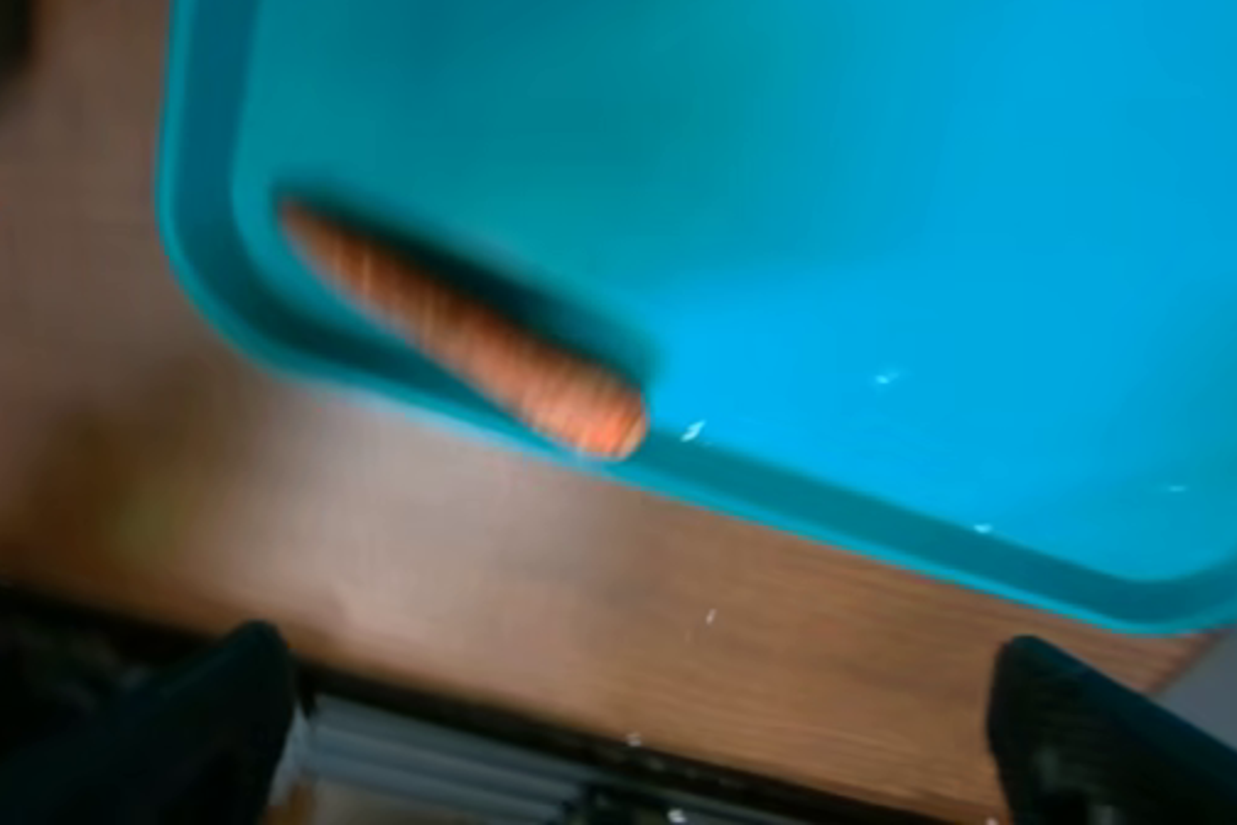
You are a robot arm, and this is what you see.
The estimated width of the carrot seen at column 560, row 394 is two centimetres.
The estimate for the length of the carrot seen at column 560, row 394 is eleven centimetres.
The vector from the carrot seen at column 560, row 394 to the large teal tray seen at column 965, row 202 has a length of thirteen centimetres.
